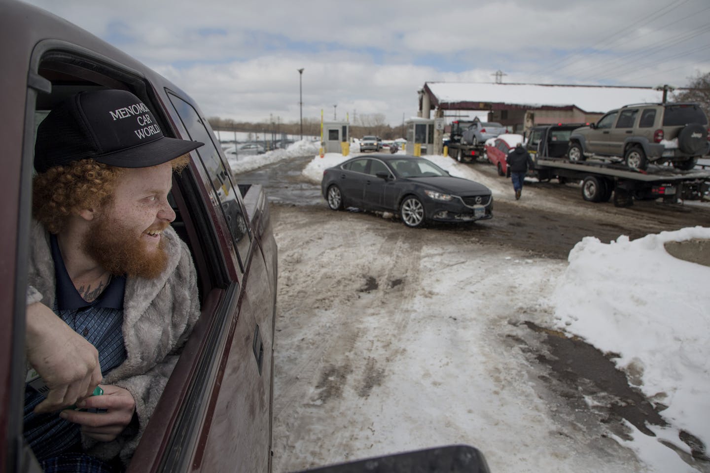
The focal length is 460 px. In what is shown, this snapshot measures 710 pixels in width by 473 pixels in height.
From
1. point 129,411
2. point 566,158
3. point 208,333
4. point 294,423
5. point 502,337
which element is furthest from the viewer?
point 566,158

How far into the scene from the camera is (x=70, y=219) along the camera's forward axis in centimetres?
140

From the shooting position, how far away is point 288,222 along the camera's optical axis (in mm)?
10016

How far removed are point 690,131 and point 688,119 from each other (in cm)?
50

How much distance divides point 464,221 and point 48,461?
855cm

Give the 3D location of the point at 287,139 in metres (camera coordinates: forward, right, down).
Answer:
(48.81, -7.25, -10.36)

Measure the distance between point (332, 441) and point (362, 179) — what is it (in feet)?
26.9

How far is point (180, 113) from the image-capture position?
2203 millimetres

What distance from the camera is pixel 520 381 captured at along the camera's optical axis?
12.0 ft

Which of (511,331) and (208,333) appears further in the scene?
(511,331)

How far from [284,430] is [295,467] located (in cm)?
34

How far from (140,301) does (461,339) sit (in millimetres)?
3420

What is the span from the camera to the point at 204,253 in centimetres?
207

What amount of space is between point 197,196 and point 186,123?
0.47 metres

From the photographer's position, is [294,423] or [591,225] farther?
[591,225]

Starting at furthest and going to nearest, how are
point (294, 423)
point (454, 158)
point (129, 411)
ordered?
point (454, 158) → point (294, 423) → point (129, 411)

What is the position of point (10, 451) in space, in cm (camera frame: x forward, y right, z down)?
(61, -46, 29)

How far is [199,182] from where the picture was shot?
6.57ft

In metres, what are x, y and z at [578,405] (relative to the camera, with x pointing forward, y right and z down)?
(3.35, 1.64, 1.24)

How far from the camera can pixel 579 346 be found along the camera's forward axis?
425 centimetres

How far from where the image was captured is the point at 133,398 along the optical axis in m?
1.35

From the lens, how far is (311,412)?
323cm

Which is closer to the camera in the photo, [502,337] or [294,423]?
[294,423]
